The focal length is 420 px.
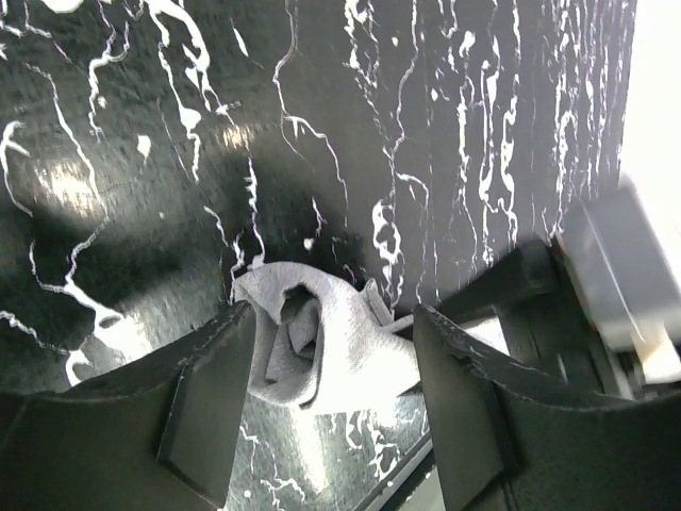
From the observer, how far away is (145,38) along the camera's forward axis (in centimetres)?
14.4

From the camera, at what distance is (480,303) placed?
0.625 ft

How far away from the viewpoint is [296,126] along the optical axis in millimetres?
195

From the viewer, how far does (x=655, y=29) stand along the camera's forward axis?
58.0 centimetres

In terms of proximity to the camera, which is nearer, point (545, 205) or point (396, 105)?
point (396, 105)

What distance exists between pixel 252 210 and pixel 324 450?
0.15 metres

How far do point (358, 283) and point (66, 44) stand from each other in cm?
17.2

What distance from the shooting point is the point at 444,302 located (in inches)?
8.33

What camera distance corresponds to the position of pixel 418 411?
324 mm

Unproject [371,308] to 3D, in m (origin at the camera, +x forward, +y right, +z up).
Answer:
(0.256, 0.018, -0.030)

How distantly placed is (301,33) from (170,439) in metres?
0.18

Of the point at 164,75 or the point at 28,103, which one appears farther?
the point at 164,75

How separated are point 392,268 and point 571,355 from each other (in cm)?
13.2

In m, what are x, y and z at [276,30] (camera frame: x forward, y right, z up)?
(0.180, -0.029, 0.100)

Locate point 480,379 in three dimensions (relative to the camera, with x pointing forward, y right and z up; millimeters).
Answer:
(78, 26, -23)

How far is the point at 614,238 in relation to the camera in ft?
0.36

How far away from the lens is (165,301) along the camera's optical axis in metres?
0.17

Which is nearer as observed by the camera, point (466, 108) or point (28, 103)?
point (28, 103)

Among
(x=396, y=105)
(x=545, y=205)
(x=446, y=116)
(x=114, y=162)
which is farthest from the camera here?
(x=545, y=205)

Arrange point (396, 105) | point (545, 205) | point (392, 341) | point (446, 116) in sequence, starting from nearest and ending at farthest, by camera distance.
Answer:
point (392, 341) → point (396, 105) → point (446, 116) → point (545, 205)

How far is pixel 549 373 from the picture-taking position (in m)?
0.15

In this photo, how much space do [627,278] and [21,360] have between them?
0.601 feet

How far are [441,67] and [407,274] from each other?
137 millimetres
